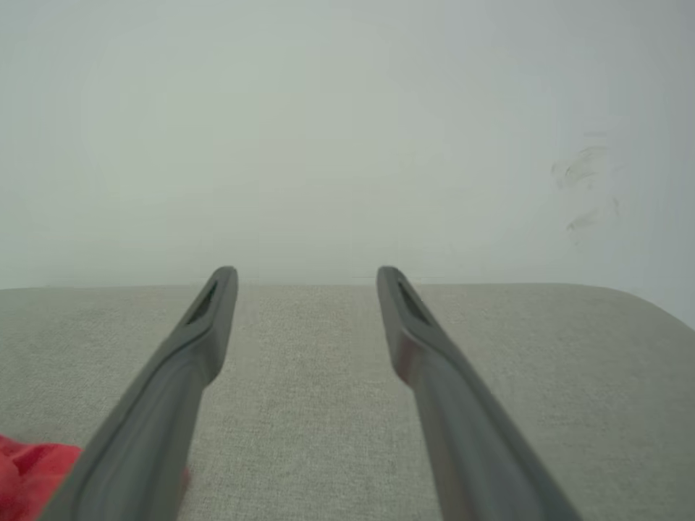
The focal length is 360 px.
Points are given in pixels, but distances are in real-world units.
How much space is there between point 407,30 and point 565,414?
531 millimetres

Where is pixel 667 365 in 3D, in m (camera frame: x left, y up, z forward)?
(-0.283, -0.093, 0.336)

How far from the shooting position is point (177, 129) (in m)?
0.597

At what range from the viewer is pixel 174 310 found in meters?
0.421

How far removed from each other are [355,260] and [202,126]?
0.368m

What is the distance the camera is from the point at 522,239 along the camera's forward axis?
0.654 metres

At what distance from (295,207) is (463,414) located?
1.975ft

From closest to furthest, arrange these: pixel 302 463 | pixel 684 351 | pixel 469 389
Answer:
1. pixel 469 389
2. pixel 302 463
3. pixel 684 351

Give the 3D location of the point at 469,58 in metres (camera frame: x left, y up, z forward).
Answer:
(-0.182, 0.304, 0.546)

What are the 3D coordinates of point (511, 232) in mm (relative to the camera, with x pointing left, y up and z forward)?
(-282, 49, 651)

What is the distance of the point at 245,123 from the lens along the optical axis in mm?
590

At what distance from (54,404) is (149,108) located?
0.514 metres

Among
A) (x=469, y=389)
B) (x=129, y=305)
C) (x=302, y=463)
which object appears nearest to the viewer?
(x=469, y=389)

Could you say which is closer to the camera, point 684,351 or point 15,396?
point 15,396

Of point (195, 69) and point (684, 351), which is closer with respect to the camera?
point (684, 351)

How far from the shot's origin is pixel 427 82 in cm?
56.1

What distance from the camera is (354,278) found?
696mm

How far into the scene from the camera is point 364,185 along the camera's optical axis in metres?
0.626

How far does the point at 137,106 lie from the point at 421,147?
0.502 m

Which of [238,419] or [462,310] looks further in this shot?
[462,310]

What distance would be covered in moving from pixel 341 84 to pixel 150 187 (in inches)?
15.89

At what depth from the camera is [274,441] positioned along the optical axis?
250 mm

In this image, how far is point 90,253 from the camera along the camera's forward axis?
0.703 metres
